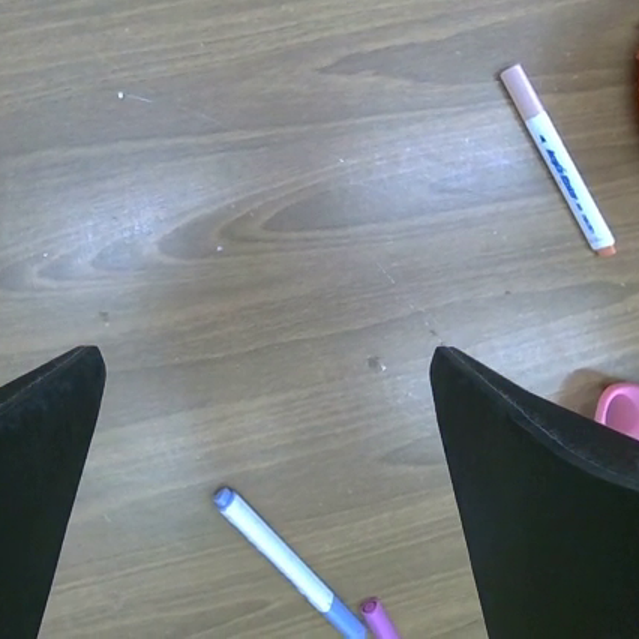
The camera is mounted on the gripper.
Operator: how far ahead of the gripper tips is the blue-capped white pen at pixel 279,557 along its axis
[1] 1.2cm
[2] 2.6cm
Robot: [1] 1.2cm
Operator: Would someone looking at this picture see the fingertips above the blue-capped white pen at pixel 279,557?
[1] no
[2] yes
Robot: [2] yes
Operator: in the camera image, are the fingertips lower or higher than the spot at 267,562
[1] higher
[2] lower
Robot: [1] higher
